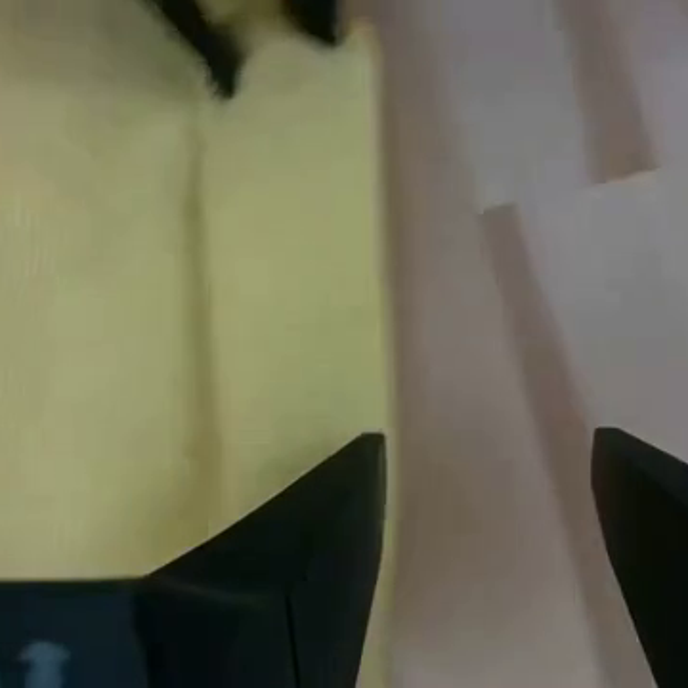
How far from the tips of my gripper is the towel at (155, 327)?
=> The towel at (155, 327) sits 8.2 cm from the gripper's fingertips.
